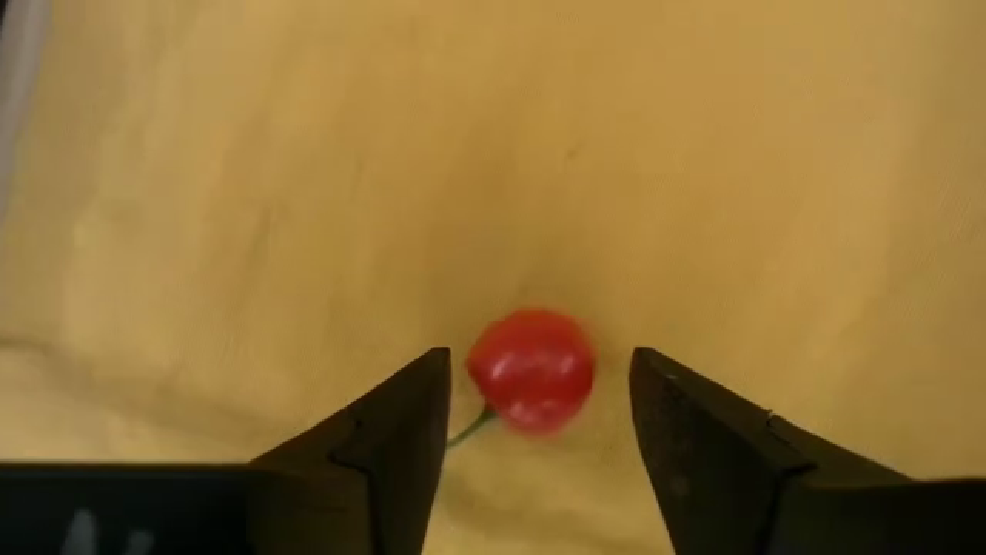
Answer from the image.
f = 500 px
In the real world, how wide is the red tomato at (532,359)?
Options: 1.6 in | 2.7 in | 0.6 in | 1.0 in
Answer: 1.0 in
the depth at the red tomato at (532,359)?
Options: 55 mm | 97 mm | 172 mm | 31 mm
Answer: 97 mm
